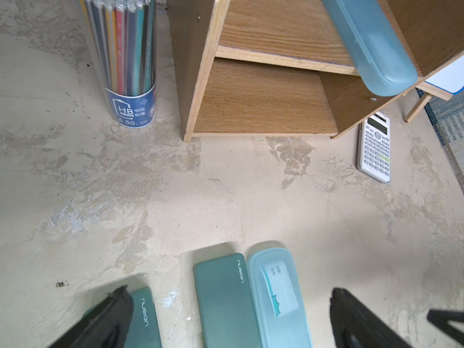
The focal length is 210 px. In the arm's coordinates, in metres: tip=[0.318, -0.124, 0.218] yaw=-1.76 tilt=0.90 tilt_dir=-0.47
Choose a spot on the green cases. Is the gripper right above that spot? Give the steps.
Green cases: at (227, 318)
Where the gripper would land: (182, 279)
Error right in the picture ≈ 0.055 m
Error up in the picture ≈ -0.040 m
Picture right, in the arm's axes = (cos(yaw), sin(yaw)) = (cos(-1.76), sin(-1.76)) = (-0.188, -0.982)
Picture up, in the arm's axes = (-sin(yaw), cos(yaw)) = (0.982, -0.188)
Move = error right · picture right + error up · picture up = 0.055 · (-0.188, -0.982) + (-0.040) · (0.982, -0.188) = (-0.050, -0.046) m
Target = tip + move = (0.318, -0.124) + (-0.050, -0.046) = (0.268, -0.170) m
Distance to move = √((-0.050)² + (-0.046)²) = 0.068 m
Lined up (within 0.02 m)? 0.068 ≥ 0.02, so no
